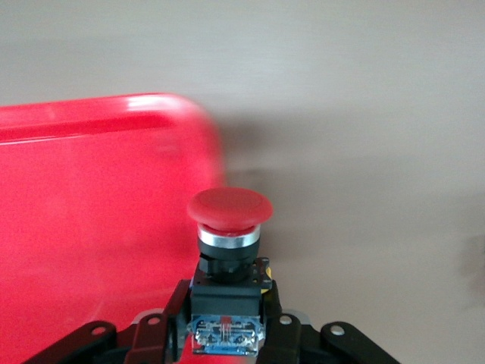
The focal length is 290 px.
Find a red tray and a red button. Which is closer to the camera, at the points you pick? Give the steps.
Red tray: pixel (101, 174), depth ≈ 22.4 cm
Red button: pixel (226, 208), depth ≈ 12.5 cm
Compare the depths: 12.5 < 22.4
Closer to the camera: red button
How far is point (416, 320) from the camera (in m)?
0.277
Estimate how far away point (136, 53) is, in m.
0.203
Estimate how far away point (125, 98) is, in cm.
18.5
